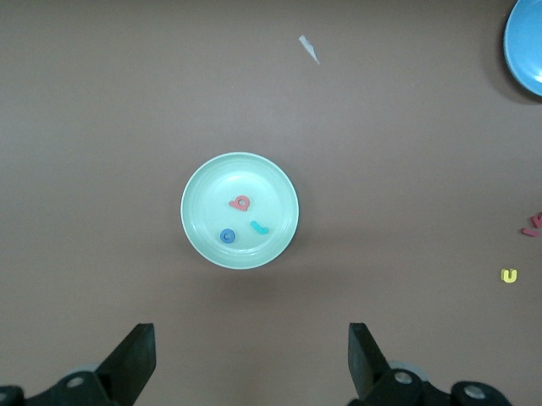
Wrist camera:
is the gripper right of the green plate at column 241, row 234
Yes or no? Yes
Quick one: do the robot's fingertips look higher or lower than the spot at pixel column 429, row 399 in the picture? Higher
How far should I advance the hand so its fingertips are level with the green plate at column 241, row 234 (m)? ~0.408 m
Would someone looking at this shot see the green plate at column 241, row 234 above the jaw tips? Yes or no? Yes
